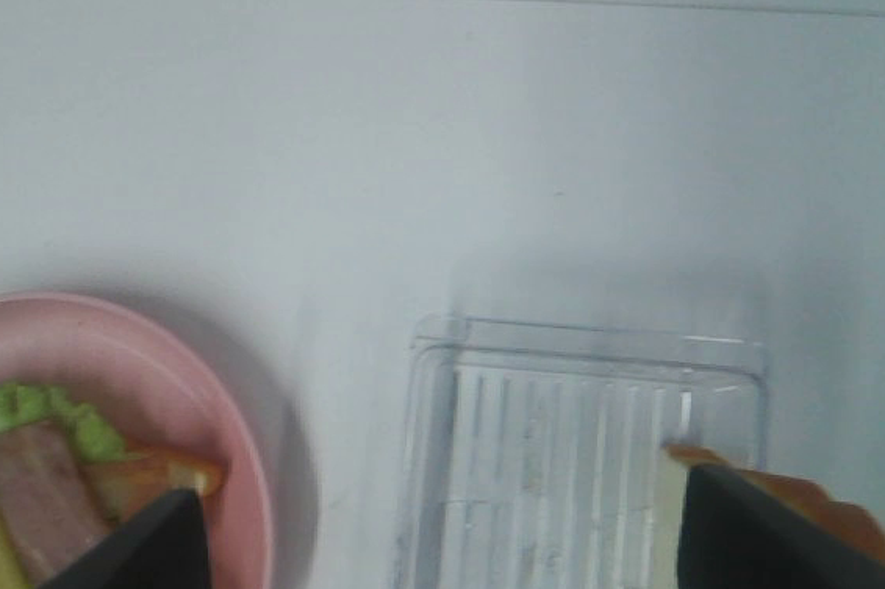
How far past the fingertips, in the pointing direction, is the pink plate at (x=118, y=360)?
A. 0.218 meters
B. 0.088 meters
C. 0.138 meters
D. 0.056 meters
A
